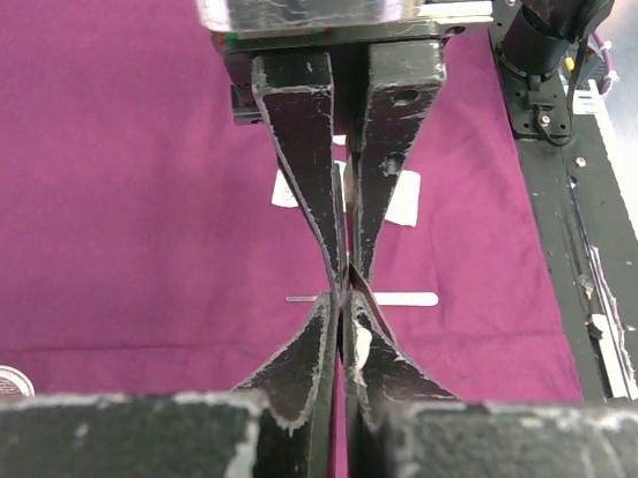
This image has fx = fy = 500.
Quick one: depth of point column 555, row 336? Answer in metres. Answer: Relative to the camera, point column 555, row 336 sits at a depth of 0.402m.
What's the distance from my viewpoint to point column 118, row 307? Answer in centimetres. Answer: Looking through the camera, point column 118, row 307 is about 39.2cm away.
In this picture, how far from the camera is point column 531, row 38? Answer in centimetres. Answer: In this image, the depth of point column 531, row 38 is roughly 47.9cm.
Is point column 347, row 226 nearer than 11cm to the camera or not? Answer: No.
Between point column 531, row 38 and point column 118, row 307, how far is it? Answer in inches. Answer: Going straight from point column 118, row 307 to point column 531, row 38 covers 17.7in.
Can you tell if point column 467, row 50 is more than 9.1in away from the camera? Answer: Yes.
